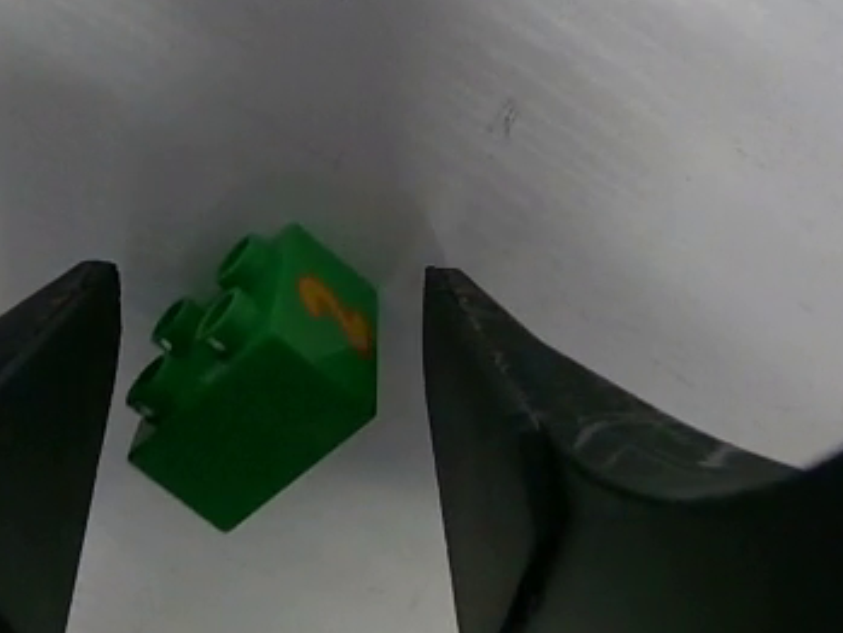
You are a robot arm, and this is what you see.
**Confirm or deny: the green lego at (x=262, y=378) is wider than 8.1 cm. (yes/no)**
no

